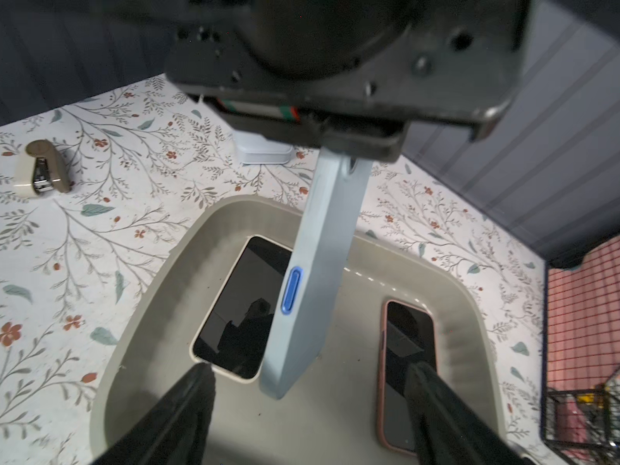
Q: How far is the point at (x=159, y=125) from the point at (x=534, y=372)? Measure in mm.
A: approximately 656 mm
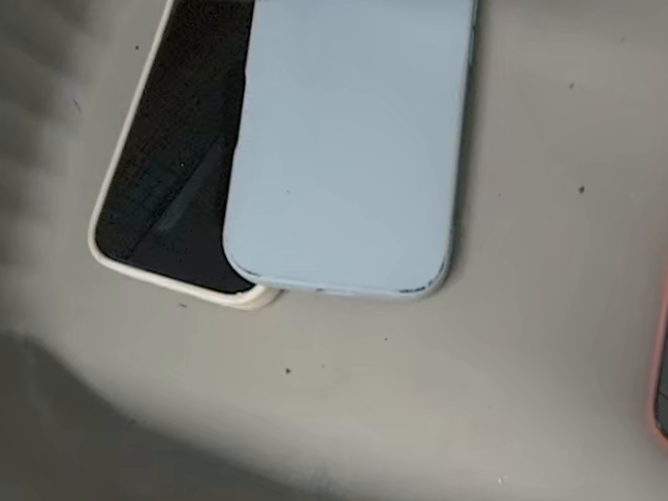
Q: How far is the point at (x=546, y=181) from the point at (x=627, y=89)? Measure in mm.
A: approximately 42 mm
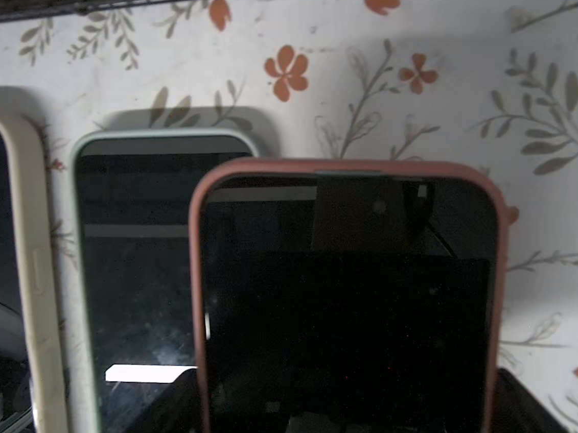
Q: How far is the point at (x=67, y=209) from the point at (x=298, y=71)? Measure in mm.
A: approximately 109 mm
